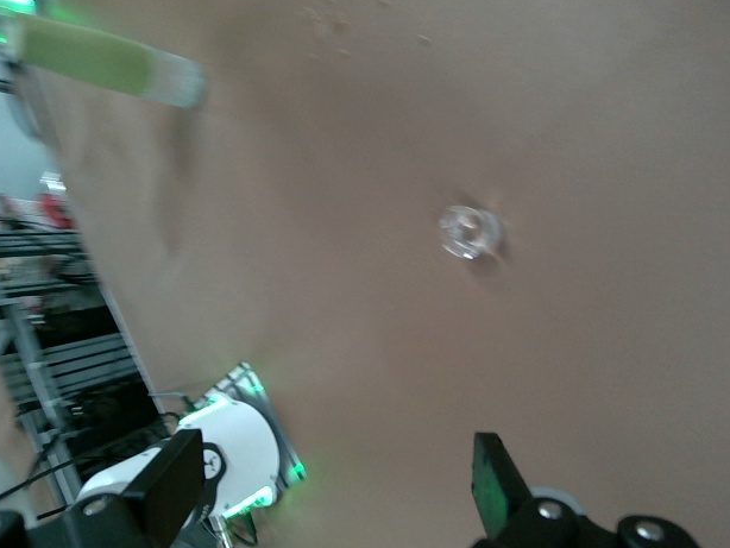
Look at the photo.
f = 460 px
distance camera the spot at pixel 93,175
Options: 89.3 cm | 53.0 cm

89.3 cm

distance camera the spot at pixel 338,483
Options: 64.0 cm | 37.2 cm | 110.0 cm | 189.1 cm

64.0 cm

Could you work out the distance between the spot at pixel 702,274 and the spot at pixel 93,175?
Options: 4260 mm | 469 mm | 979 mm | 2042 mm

979 mm

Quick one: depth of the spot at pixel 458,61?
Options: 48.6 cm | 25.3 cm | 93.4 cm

48.6 cm

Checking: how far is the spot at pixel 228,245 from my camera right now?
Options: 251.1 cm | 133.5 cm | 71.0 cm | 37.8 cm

71.0 cm

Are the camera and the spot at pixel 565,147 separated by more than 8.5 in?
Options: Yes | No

Yes

